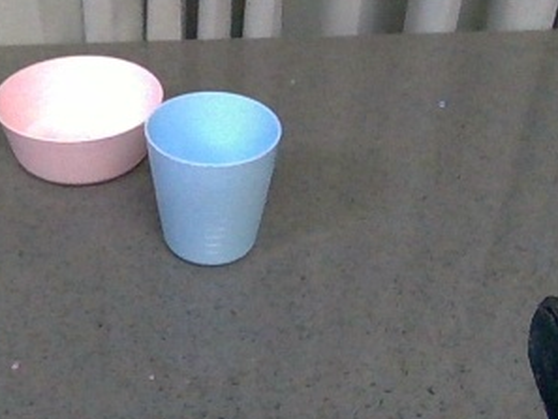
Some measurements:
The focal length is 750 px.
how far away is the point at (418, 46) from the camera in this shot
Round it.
71 cm

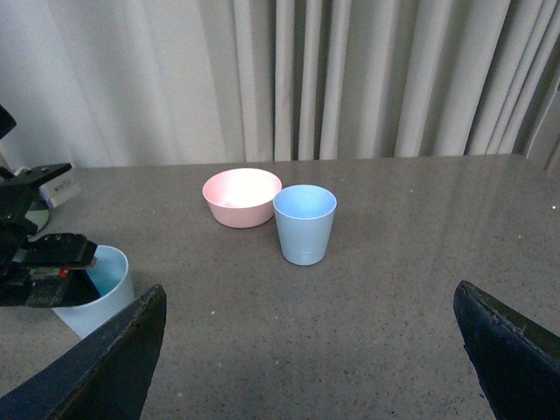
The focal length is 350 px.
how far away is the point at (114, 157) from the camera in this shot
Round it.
70 cm

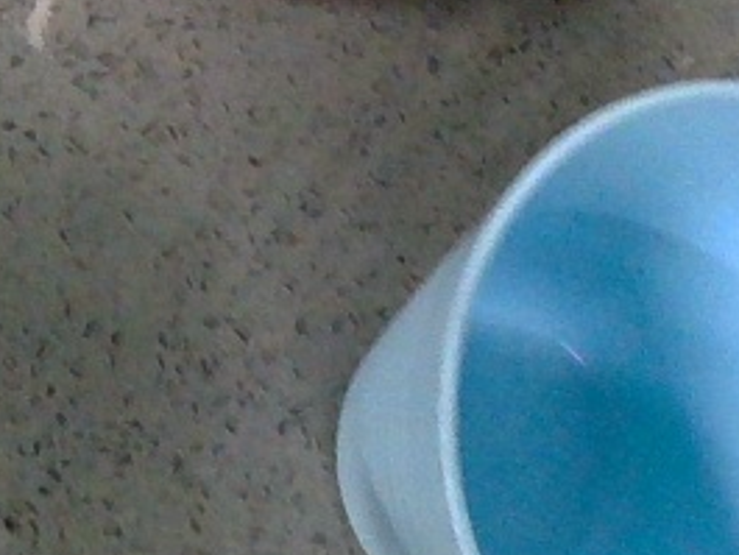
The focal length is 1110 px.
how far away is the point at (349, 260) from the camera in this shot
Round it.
19 cm

